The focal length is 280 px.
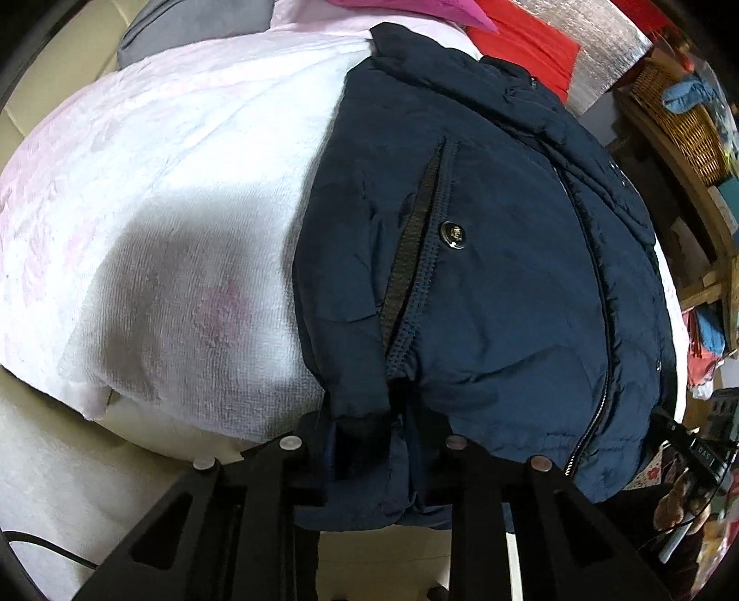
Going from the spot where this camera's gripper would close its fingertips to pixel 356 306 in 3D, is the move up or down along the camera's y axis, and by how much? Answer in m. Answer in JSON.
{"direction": "up", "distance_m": 0.038}

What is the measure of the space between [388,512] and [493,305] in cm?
11.0

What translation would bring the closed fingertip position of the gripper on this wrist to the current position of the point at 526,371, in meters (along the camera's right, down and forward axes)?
(0.083, -0.006, 0.000)

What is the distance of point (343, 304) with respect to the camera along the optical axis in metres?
0.104

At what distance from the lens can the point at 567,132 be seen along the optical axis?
0.905 ft

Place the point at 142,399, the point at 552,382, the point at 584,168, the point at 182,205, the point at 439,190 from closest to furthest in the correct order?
the point at 142,399 < the point at 182,205 < the point at 552,382 < the point at 439,190 < the point at 584,168

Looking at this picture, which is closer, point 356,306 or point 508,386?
point 356,306

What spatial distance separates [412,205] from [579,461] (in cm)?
19.6

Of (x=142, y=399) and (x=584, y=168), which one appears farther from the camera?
(x=584, y=168)

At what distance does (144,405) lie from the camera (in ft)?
0.301

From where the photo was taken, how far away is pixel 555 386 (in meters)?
0.134

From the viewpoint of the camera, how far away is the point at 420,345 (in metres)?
0.120

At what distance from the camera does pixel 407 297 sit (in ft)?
0.412

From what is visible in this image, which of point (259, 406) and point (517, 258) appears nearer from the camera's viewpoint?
point (259, 406)

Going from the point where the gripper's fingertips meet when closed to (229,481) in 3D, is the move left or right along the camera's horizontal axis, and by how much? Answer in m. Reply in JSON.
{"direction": "left", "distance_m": 0.036}

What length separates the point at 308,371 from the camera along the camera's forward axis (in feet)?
0.365

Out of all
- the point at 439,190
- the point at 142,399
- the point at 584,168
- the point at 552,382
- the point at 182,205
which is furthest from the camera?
the point at 584,168

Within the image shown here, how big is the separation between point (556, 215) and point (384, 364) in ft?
0.682

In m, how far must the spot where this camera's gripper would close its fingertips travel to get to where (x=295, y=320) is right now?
0.048

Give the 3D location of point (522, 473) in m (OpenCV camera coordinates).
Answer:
(0.041, 0.042, 0.059)

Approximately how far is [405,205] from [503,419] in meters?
0.122

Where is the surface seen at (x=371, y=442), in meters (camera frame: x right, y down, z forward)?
(0.001, 0.045, 0.095)

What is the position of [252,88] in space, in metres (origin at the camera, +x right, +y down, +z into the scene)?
(-0.088, -0.173, 0.149)

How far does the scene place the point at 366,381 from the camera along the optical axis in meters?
0.097

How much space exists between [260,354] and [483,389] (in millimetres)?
100

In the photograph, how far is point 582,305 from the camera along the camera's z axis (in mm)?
162

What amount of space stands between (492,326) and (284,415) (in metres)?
0.105
